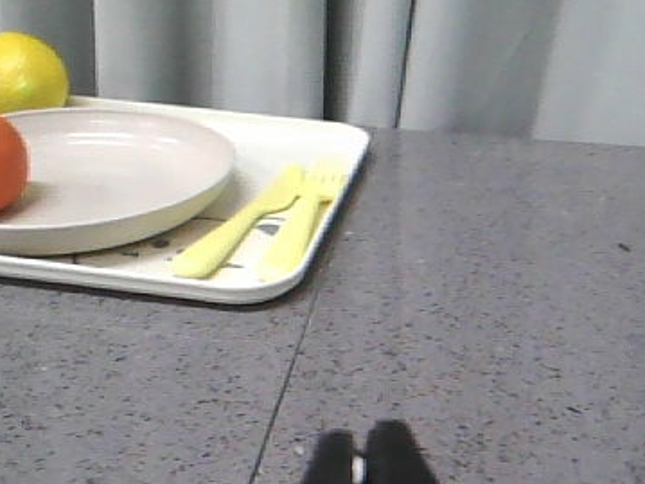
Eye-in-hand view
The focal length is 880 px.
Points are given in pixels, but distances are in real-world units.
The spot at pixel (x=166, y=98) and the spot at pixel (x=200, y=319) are 368 millimetres apart.
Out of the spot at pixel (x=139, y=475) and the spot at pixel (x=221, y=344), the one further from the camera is the spot at pixel (x=221, y=344).
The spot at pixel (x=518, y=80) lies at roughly 711 millimetres from the camera.
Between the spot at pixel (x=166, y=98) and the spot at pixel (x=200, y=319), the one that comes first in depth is the spot at pixel (x=200, y=319).
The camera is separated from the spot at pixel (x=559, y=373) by 397 millimetres.
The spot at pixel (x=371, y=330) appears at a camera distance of 427 millimetres.
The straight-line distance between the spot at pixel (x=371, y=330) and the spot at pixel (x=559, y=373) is 91 millimetres.
